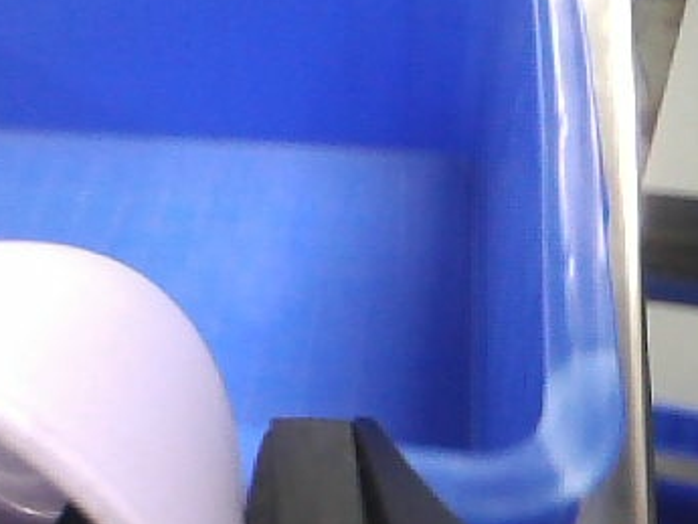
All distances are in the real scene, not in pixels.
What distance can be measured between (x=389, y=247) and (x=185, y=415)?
0.357 metres

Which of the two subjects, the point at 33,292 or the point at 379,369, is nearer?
the point at 33,292

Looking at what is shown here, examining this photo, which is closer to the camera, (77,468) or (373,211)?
(77,468)

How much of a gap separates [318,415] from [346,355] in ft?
0.108

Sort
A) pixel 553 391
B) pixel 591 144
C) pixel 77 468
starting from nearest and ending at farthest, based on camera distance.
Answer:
pixel 77 468, pixel 553 391, pixel 591 144

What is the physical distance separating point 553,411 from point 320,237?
27.4 cm

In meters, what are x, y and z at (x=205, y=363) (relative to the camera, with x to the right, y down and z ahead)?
(-0.019, 0.014, 0.134)

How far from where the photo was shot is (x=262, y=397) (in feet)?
1.322

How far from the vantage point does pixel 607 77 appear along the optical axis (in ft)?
1.709

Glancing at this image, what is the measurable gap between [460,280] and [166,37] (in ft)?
0.596

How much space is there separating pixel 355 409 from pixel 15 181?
0.731 feet

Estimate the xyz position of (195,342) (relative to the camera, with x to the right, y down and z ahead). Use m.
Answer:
(-0.021, 0.011, 0.136)

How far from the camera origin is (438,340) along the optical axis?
16.68 inches

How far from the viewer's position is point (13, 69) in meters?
0.498

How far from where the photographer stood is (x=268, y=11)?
0.462 m

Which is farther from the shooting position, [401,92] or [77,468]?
[401,92]

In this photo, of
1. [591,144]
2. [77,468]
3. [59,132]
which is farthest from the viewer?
[59,132]

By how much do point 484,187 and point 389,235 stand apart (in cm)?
5.4

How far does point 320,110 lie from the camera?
0.497 m

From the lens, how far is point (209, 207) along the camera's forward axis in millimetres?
484

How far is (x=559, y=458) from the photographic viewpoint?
196 mm

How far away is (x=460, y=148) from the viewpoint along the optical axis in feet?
1.643

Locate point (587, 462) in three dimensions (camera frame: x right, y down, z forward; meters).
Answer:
(0.044, 0.037, 0.195)
